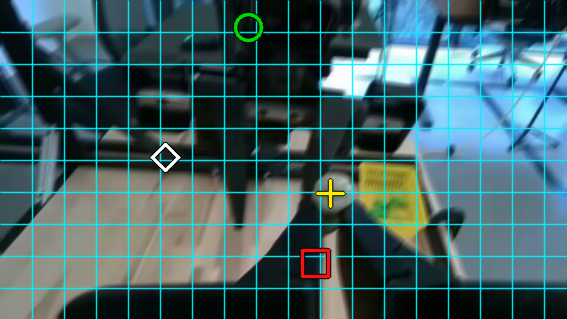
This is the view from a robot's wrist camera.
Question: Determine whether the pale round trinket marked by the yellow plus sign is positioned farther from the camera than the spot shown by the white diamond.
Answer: No

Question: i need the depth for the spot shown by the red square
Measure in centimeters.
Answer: About 6.5 centimetres

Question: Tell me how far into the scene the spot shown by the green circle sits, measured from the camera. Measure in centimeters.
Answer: About 18.6 centimetres

